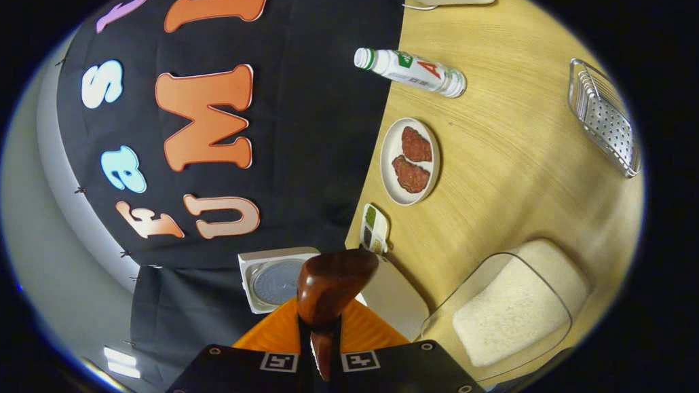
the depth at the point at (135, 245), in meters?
0.664 meters
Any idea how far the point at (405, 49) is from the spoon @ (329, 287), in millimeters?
582 millimeters
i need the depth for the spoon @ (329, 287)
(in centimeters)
8.1 centimeters
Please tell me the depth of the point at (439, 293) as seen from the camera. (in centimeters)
38.0 centimeters
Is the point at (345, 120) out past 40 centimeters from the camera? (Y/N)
Y
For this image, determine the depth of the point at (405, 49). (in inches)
16.3 inches
